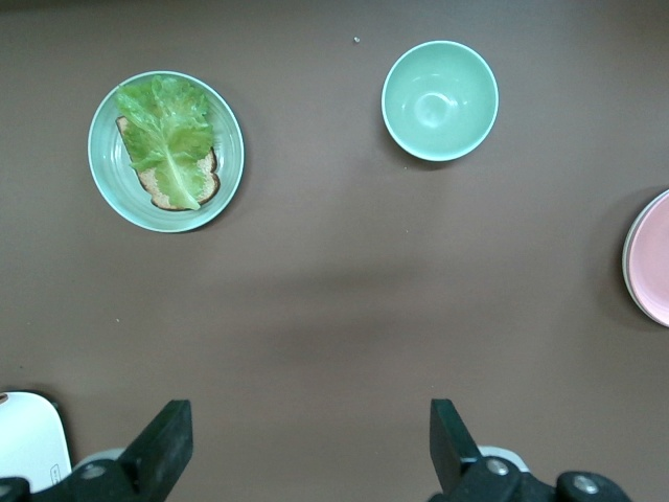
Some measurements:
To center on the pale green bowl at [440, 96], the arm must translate right.
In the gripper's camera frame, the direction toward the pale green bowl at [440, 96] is up.
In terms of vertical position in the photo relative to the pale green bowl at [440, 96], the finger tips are further down.
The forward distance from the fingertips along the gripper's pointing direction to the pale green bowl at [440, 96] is 35.4 cm.
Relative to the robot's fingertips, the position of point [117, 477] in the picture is lower.
